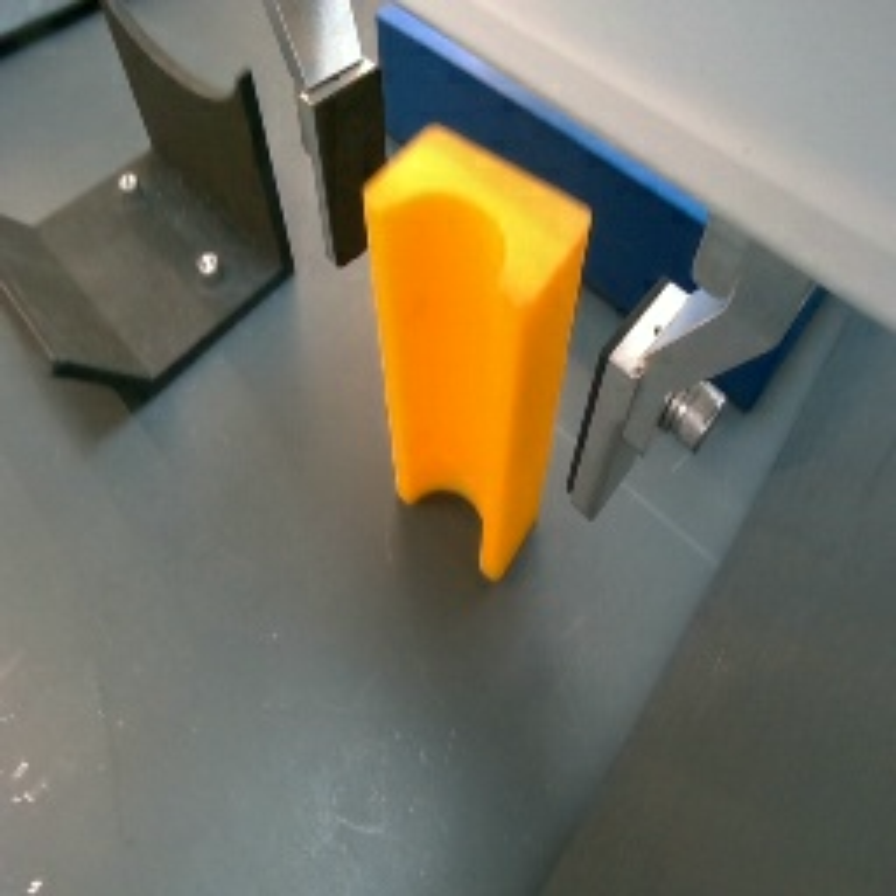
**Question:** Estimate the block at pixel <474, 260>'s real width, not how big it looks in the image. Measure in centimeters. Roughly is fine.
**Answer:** It measures about 5 centimeters.

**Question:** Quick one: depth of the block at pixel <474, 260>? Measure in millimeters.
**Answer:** Maybe 137 millimeters.

